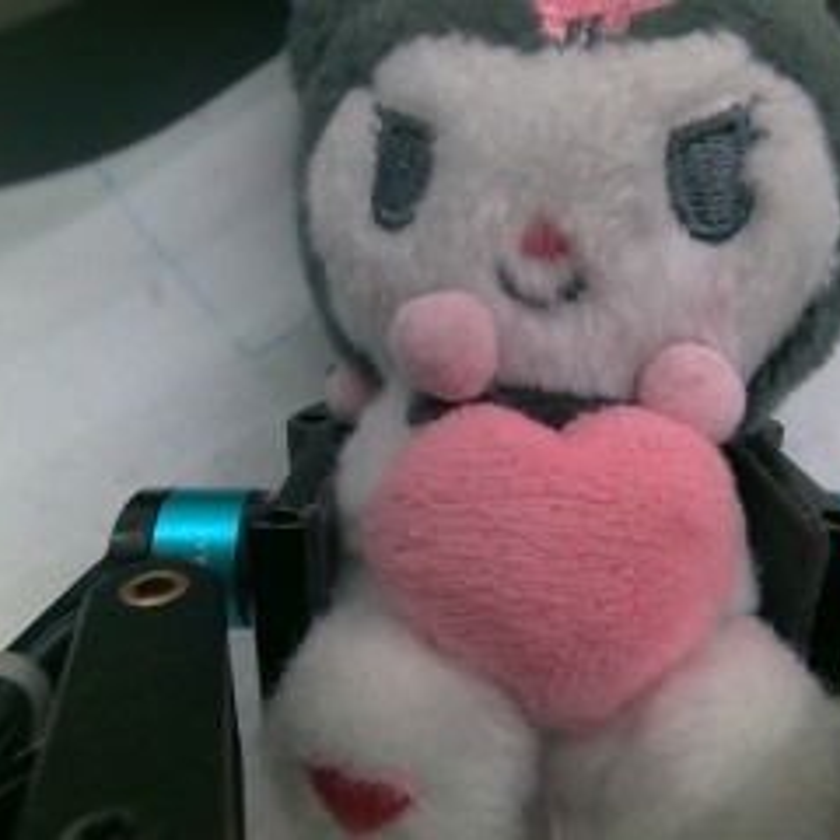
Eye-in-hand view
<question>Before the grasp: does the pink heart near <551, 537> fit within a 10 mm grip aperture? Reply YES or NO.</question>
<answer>NO</answer>
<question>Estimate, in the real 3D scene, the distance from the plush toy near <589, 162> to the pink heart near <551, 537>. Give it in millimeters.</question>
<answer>About 28 mm</answer>
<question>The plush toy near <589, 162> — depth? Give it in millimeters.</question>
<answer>About 57 mm</answer>
